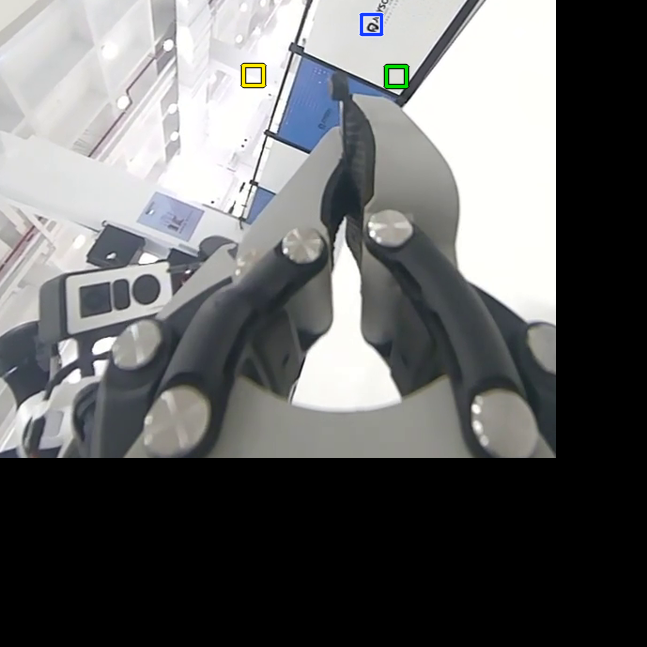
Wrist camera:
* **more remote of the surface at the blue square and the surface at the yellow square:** The surface at the yellow square
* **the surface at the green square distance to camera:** 3.1 meters
